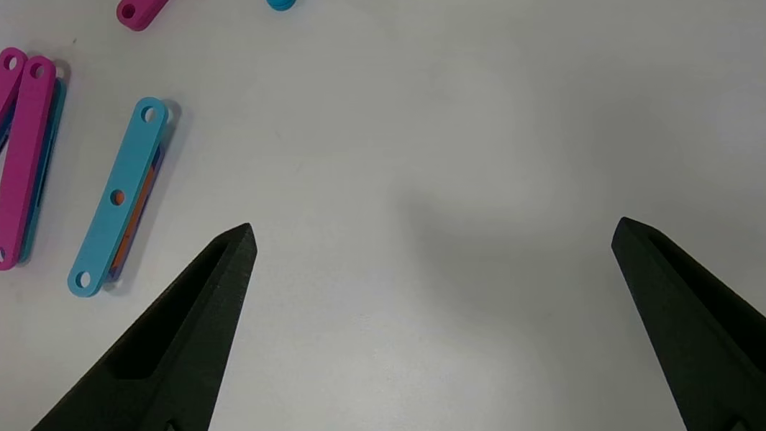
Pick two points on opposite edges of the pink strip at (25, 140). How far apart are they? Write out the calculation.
Real size ≈ 12.8 cm
Endpoints: (0, 270), (42, 57)
Apparent size = √((42 - 0)² + (270 - 57)²) = 217 px
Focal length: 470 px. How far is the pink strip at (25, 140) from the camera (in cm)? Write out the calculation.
Distance = focal length × real size / apparent size = 470 × 12.8 / 217 = 27.7 cm
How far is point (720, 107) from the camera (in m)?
0.22
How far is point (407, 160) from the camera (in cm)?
24.5
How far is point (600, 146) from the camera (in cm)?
22.8
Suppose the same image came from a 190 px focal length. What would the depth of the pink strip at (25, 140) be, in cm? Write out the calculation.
Distance = focal length × real size / apparent size = 190 × 12.8 / 217 = 11.2 cm
